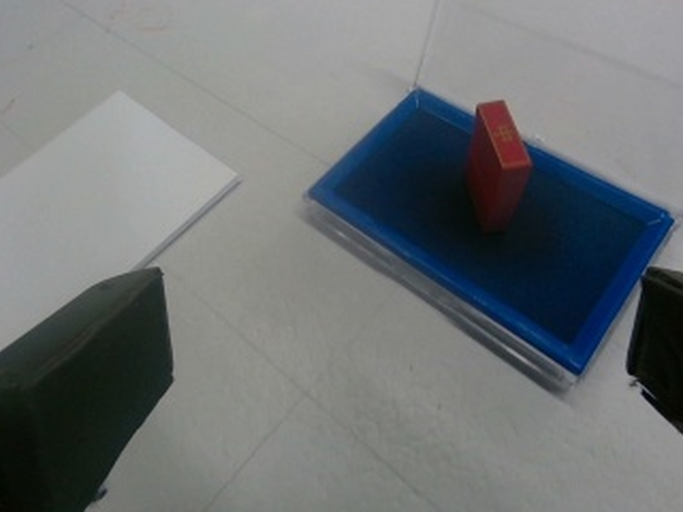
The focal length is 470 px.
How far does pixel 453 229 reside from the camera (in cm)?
19.4

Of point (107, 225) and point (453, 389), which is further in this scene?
point (107, 225)

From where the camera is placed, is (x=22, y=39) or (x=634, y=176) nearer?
(x=634, y=176)

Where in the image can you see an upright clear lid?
[596,97]

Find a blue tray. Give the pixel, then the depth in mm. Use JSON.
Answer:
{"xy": [605, 310], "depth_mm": 170}

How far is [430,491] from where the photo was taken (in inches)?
6.38

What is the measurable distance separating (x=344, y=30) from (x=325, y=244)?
0.16 meters

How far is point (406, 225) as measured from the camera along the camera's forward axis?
0.649 feet

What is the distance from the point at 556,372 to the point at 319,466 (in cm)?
9.4

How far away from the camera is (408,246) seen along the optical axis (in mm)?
192

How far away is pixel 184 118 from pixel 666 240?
0.814 feet

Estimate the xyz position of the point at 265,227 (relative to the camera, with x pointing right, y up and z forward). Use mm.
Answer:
(-36, 14, 224)

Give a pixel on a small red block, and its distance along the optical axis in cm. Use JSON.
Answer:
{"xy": [498, 163], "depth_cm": 15.8}

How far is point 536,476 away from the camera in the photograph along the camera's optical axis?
16.0cm

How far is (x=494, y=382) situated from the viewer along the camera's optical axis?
17.7 centimetres

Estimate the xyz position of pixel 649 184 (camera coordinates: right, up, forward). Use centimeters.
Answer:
(14.5, 3.4, 21.3)

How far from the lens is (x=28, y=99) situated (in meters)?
0.29

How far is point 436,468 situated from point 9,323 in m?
0.19

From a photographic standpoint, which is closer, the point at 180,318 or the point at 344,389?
the point at 344,389

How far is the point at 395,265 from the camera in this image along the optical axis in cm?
20.0
